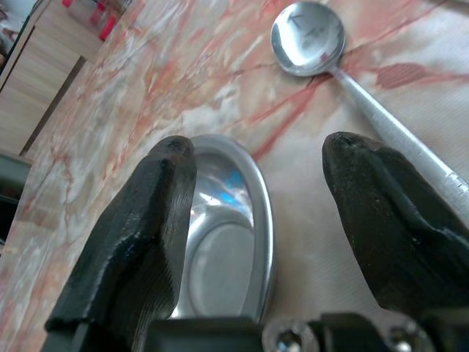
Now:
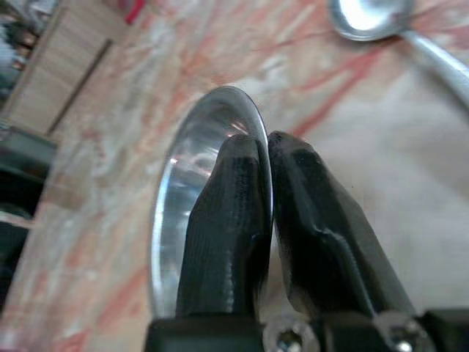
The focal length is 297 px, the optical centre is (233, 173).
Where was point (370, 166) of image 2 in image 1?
[307, 202]
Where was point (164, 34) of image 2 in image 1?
[131, 55]
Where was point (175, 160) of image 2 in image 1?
hidden
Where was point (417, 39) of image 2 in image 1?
[344, 78]
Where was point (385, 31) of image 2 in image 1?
[318, 68]
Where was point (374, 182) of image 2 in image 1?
[309, 219]
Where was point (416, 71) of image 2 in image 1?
[346, 108]
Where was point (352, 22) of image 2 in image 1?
[291, 57]
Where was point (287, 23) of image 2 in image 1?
[240, 52]
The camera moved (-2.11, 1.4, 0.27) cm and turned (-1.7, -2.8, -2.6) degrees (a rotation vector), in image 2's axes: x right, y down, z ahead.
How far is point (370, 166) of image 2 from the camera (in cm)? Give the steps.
Same point in image 1: (307, 202)
Lens distortion: small
Without the rotation = (307, 202) rotated by (1.7, 2.8, 2.6) degrees = (321, 197)
Disparity in x = 321 - 370 = -49 px
Pixels from centre = 321 - 233 = 88 px
Depth = (focal length * move right - pixels from centre * move ahead) / disparity = (297 * (-2.11) - 88 * 0.27) / (-49) = (-626.67 - 23.76) / (-49) = -650.43 / (-49) = 13.3 cm
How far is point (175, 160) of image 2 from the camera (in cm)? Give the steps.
Same point in image 1: hidden, so can't triangulate
Depth ~ 17.8 cm
